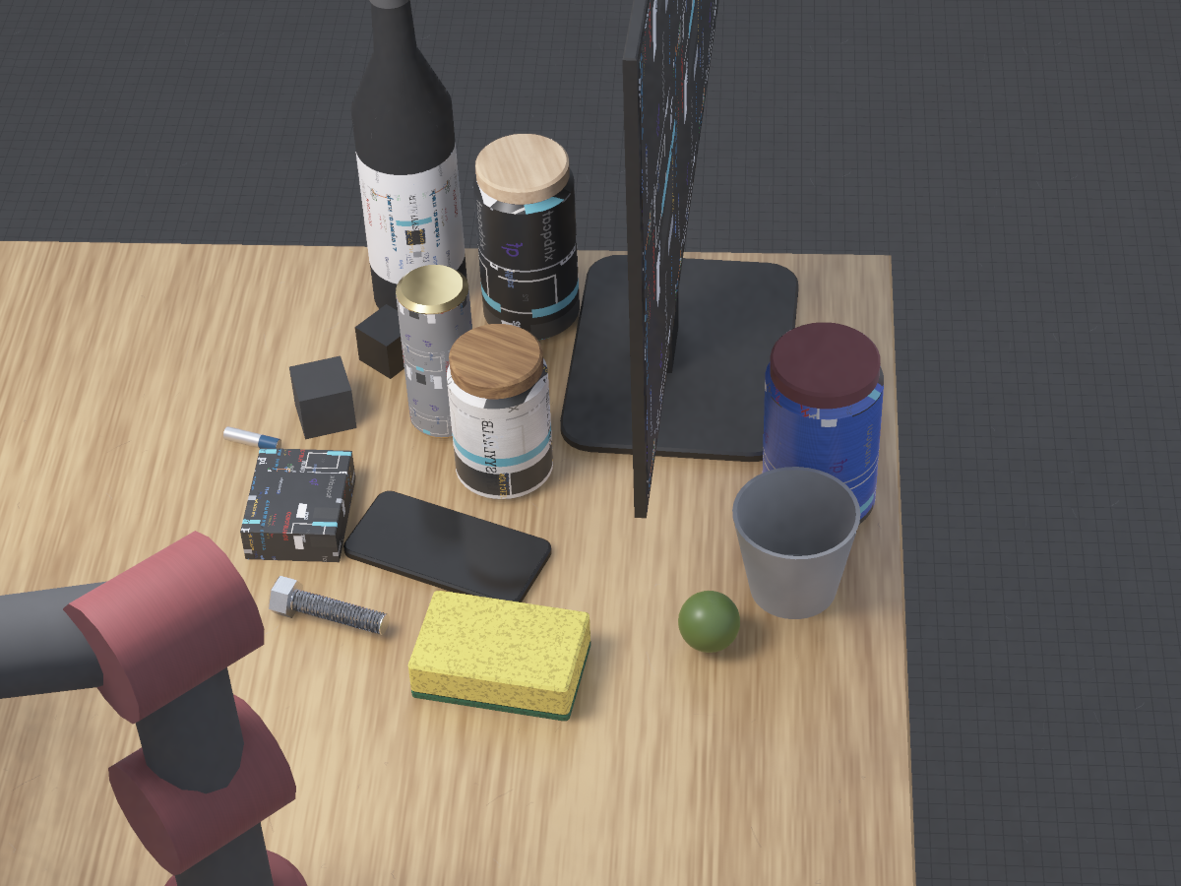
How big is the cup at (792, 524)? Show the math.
True size ≈ 10.4 cm
Edges: (764, 610), (811, 469)
Apparent size = √((811 - 764)² + (610 - 469)²) = 149 px
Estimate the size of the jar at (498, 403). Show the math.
True size ≈ 13.0 cm
Edges: (493, 324), (506, 498)
Apparent size = √((506 - 493)² + (498 - 324)²) = 174 px
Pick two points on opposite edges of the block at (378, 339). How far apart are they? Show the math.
True size ≈ 4.7 cm
Edges: (375, 312), (382, 373)
Apparent size = √((382 - 375)² + (373 - 312)²) = 61 px
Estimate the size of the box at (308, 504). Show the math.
True size ≈ 7.4 cm
Edges: (247, 503), (349, 506)
Apparent size = √((349 - 247)² + (506 - 503)²) = 102 px
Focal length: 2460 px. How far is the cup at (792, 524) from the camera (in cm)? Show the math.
Depth = focal length · true size / apparent size = 2460 · 10.4 / 149 = 171.7 cm
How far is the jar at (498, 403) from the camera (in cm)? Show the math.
Depth = focal length · true size / apparent size = 2460 · 13.0 / 174 = 183.8 cm
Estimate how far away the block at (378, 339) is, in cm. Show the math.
Depth = focal length · true size / apparent size = 2460 · 4.7 / 61 = 189.5 cm
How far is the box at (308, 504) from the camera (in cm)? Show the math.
Depth = focal length · true size / apparent size = 2460 · 7.4 / 102 = 178.5 cm
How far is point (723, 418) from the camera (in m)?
1.850
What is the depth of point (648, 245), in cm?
149.0
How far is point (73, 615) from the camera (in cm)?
131.7
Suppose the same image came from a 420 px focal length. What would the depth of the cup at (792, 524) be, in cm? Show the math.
Depth = focal length · true size / apparent size = 420 · 10.4 / 149 = 29.3 cm
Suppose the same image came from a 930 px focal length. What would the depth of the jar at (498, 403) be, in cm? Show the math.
Depth = focal length · true size / apparent size = 930 · 13.0 / 174 = 69.5 cm
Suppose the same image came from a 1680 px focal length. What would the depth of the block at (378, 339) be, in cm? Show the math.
Depth = focal length · true size / apparent size = 1680 · 4.7 / 61 = 129.4 cm
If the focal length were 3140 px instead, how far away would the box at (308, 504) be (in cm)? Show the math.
Depth = focal length · true size / apparent size = 3140 · 7.4 / 102 = 227.8 cm
